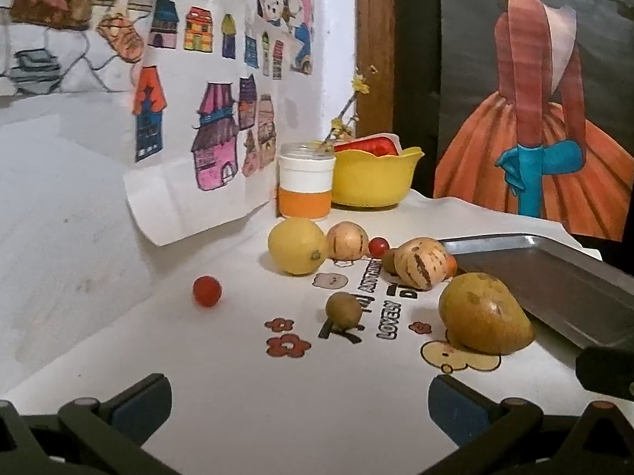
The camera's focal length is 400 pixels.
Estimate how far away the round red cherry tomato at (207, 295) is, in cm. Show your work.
Real size ≈ 2.7 cm
Endpoints: (207, 275), (207, 308)
Apparent size = 308 - 275 = 33 px
Depth = focal length * real size / apparent size = 400 * 2.7 / 33 = 32.7 cm
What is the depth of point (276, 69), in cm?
52.8
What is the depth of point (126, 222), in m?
0.297
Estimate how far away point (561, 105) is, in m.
0.799
